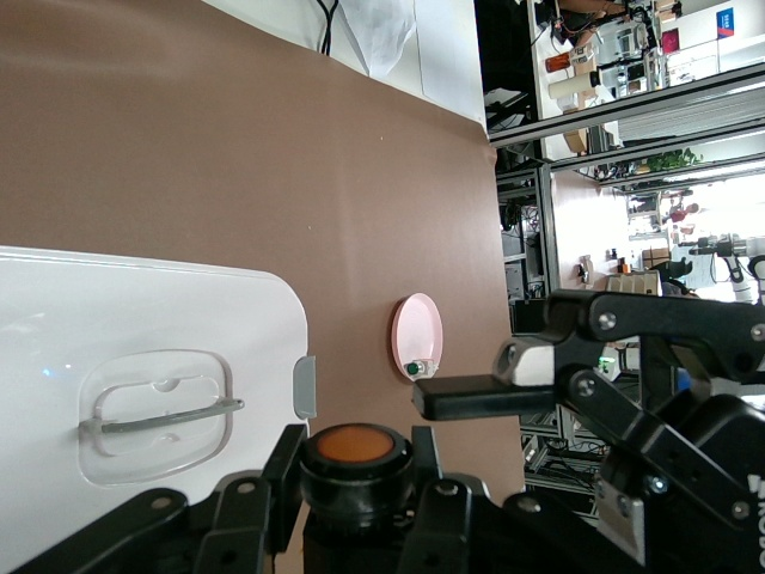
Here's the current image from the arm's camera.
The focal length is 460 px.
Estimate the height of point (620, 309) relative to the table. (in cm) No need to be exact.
48 cm

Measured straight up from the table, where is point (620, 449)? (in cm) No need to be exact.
48 cm

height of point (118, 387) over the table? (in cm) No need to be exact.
15 cm

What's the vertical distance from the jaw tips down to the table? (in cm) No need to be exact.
40 cm

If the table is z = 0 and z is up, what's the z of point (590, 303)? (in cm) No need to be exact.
47 cm

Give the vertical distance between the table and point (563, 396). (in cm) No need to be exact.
46 cm

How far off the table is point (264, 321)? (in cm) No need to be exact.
15 cm

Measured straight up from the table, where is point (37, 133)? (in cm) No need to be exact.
0 cm

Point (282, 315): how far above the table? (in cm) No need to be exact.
15 cm

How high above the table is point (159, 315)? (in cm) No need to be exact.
15 cm

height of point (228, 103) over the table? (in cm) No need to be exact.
0 cm

